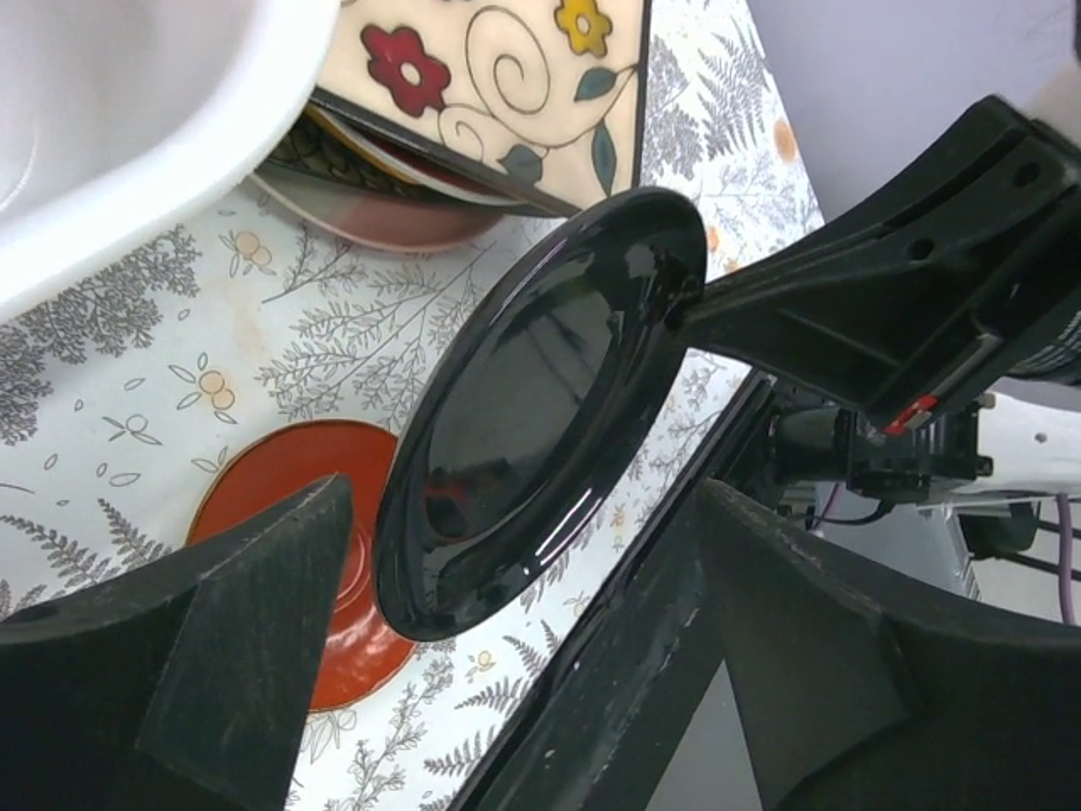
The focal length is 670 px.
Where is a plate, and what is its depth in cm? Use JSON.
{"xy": [377, 220], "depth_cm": 30.5}
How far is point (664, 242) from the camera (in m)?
0.194
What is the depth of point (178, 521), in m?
0.253
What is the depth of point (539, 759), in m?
0.369
